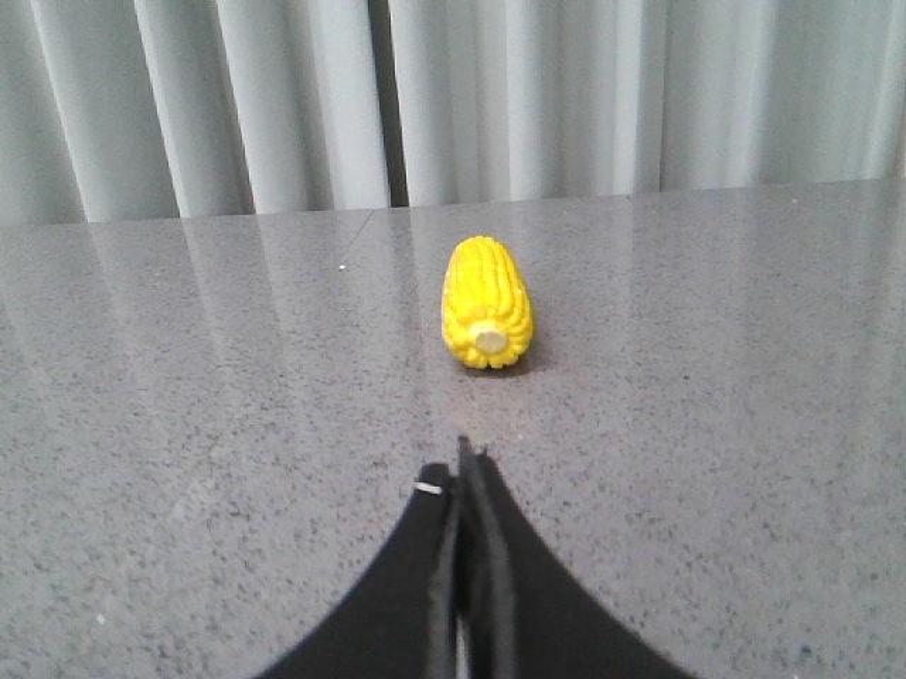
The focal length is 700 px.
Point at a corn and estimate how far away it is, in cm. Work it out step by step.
Pixel: (489, 326)
Endpoints: (442, 302), (530, 302)
Size in pixels = 530 − 442 = 88 px
Real size ≈ 4.9 cm
Distance from the camera = focal length × real size ÷ size in pixels = 700 × 4.9 ÷ 88 = 39.0 cm
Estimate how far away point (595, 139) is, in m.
0.728
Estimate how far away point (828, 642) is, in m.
0.212
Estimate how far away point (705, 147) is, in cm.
73.2
